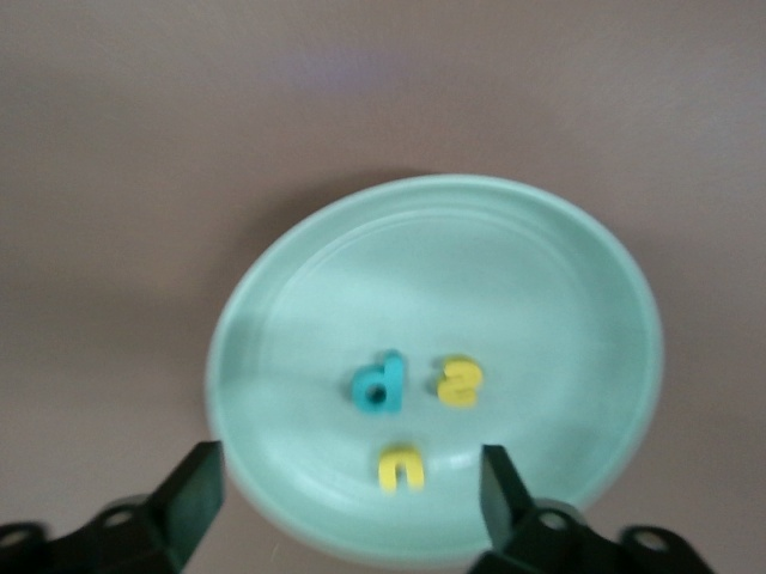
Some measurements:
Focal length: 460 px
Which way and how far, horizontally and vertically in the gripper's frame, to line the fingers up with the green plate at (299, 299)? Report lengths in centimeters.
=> Aligning the claw with the green plate at (299, 299) in the gripper's frame takes 2.6cm left and 5.0cm up.
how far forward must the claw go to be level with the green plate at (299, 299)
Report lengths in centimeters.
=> 4.4cm ahead.
